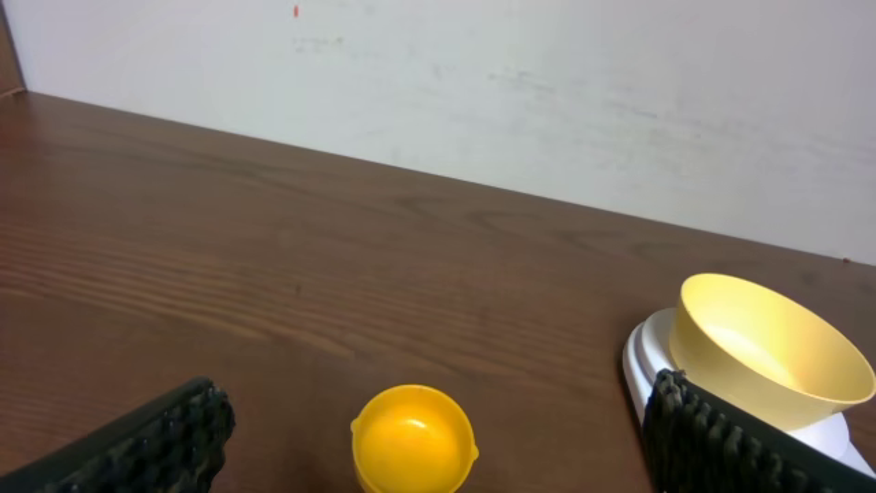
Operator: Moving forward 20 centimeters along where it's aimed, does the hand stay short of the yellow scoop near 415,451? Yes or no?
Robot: No
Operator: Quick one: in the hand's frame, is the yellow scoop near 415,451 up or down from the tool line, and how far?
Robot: Down 14.3 centimeters
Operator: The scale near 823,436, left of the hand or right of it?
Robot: Right
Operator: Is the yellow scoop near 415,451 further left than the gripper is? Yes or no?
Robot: Yes
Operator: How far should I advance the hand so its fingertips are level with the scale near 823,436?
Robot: 13.4 centimeters
